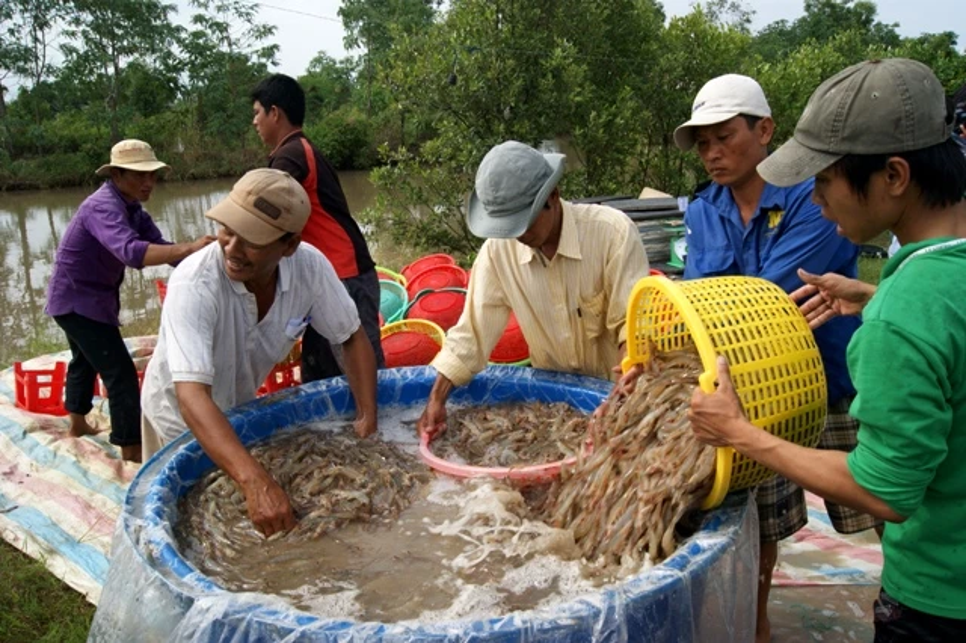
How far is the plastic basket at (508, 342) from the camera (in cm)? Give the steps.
Edges: (511, 312), (511, 363)
Actual size ≈ 37.6 cm
Size in pixels = 363 − 312 = 51 px
Focal length ≈ 740 px
Depth = focal length × actual size ÷ size in pixels = 740 × 37.6 ÷ 51 = 545.6 cm
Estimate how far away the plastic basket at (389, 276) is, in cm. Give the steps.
Edges: (376, 271), (406, 280)
Actual size ≈ 32.3 cm
Size in pixels = √((406 − 376)² + (280 − 271)²) = 31 px
Depth = focal length × actual size ÷ size in pixels = 740 × 32.3 ÷ 31 = 771.0 cm
